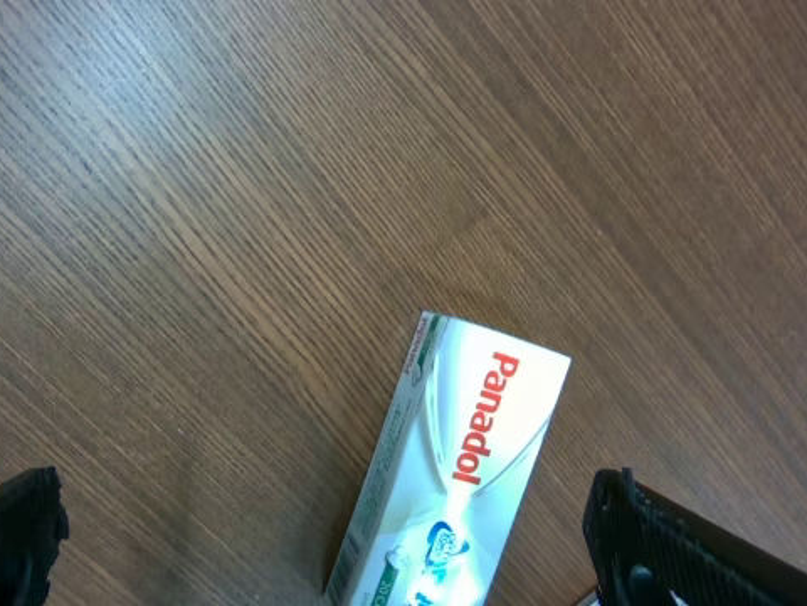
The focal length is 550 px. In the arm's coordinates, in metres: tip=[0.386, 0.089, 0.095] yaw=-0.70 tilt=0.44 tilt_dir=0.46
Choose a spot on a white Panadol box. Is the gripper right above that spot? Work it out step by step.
White Panadol box: at (481, 381)
Spot straight below the gripper: (271, 379)
Error right in the image ≈ 0.071 m
Error up in the image ≈ 0.001 m
Image right, in the arm's axes = (cos(yaw), sin(yaw)) = (cos(-0.70), sin(-0.70)) = (0.765, -0.644)
Image up, in the arm's axes = (-sin(yaw), cos(yaw)) = (0.644, 0.765)
Move = error right × image right + error up × image up = 0.071 × (0.765, -0.644) + 0.001 × (0.644, 0.765) = (0.055, -0.045) m
Target = tip + move = (0.386, 0.089) + (0.055, -0.045) = (0.441, 0.044) m
Distance to move = √(0.055² + (-0.045)²) = 0.071 m
Lined up (within 0.02 m)? 0.071 ≥ 0.02, so no
